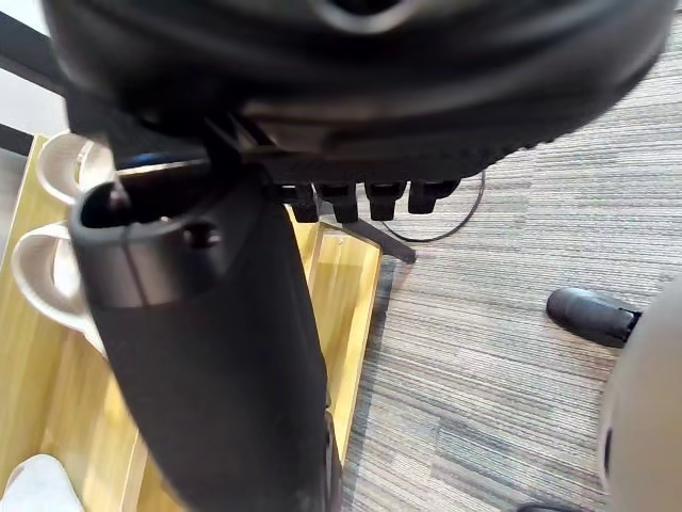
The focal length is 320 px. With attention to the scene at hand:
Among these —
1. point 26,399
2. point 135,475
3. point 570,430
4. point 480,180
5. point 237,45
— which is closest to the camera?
point 237,45

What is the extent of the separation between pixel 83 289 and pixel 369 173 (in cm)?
5.0

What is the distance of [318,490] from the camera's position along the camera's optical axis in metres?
0.064

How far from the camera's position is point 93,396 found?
0.324 metres

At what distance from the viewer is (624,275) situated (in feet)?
1.564

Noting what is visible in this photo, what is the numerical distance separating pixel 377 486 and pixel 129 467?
0.487m

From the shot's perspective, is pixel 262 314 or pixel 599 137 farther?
pixel 599 137

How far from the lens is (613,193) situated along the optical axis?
503 mm

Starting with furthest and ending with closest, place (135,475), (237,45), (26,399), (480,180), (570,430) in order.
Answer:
(480,180) → (570,430) → (26,399) → (135,475) → (237,45)

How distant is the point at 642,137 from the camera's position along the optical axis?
496 millimetres

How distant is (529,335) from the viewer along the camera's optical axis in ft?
1.733

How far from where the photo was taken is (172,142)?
5.0cm

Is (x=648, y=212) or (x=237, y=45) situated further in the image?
(x=648, y=212)

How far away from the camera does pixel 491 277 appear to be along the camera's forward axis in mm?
575

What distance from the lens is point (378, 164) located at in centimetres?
6.1

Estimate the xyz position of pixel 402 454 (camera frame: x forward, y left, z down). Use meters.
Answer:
(0.597, -0.100, 0.359)

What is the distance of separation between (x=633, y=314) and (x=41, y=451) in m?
0.780

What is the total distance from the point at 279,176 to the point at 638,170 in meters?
0.640

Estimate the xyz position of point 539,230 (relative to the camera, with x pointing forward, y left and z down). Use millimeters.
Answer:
(548, -326, -51)

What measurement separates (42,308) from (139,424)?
32.6 cm

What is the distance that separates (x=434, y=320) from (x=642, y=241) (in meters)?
0.337

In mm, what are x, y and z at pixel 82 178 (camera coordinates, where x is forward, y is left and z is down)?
(289, 240, -74)

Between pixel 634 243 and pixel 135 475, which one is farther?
pixel 634 243
